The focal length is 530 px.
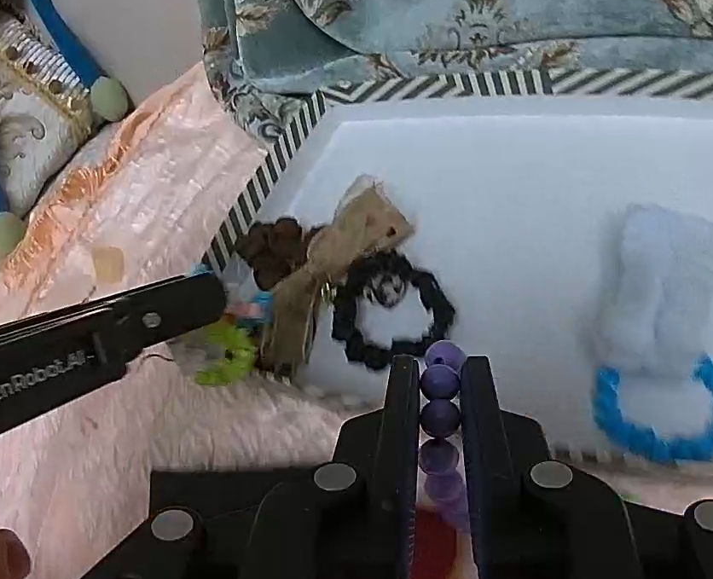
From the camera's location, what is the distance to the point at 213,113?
525 mm

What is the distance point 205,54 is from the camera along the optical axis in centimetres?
47.9

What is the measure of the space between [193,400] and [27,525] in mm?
176

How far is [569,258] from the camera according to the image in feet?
0.833

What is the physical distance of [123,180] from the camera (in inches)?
20.08

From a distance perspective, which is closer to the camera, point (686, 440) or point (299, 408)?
point (686, 440)

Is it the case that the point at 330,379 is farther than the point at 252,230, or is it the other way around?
the point at 252,230

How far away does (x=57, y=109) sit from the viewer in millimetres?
706

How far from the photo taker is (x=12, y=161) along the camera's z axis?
2.149 feet

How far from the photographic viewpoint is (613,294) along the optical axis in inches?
7.98

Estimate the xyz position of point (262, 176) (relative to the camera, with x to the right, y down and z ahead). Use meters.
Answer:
(-0.067, -0.078, 0.361)

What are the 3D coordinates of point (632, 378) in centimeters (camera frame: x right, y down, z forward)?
(11.7, 4.1, 20.2)

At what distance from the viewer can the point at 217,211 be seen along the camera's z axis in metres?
0.405

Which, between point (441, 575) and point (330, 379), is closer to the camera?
point (441, 575)

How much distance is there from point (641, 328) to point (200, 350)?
17.7 cm

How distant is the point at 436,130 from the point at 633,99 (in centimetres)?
13.9

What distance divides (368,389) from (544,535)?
0.195 metres

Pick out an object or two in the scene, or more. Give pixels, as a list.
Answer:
- purple bead bracelet (441, 416)
